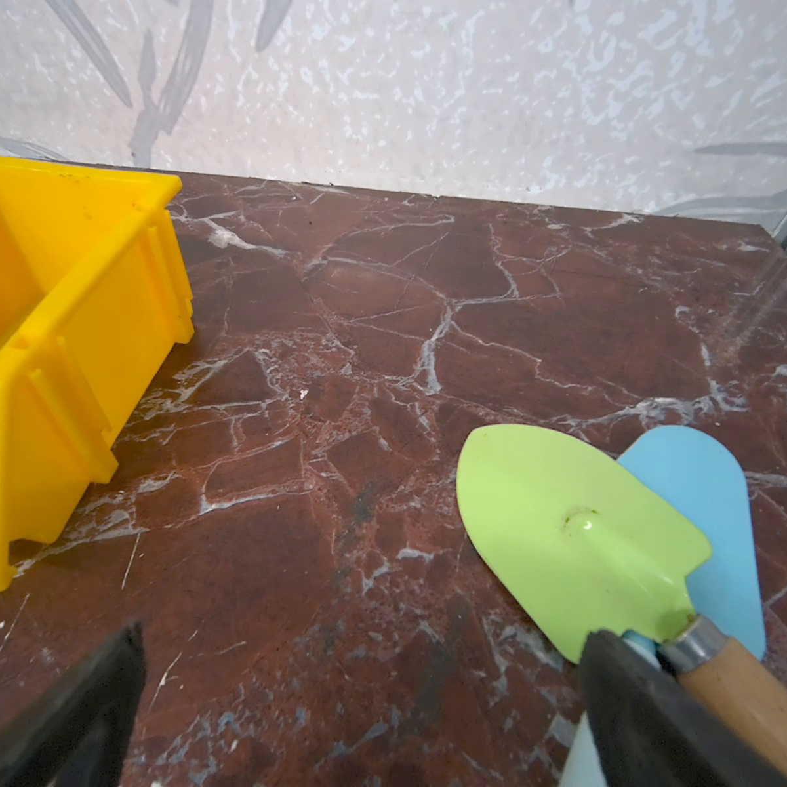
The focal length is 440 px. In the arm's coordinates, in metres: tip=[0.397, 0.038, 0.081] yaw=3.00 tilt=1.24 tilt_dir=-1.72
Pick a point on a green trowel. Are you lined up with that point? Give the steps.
Green trowel: pixel (580, 532)
Spot straight below the gripper: (345, 725)
Error right in the picture: about 0.091 m
Error up in the picture: about 0.054 m
Picture right, in the arm's axes = (cos(yaw), sin(yaw)) = (cos(3.00), sin(3.00)) = (-0.990, 0.141)
Picture up, in the arm's axes = (-sin(yaw), cos(yaw)) = (-0.141, -0.990)
Move = error right * picture right + error up * picture up = 0.091 * (-0.990, 0.141) + 0.054 * (-0.141, -0.990) = (-0.098, -0.041) m
Target = tip + move = (0.397, 0.038) + (-0.098, -0.041) = (0.299, -0.003) m
Distance to move = sqrt((-0.098)^2 + (-0.041)^2) = 0.106 m
Lined up (within 0.02 m)? 0.106 >= 0.02, so no
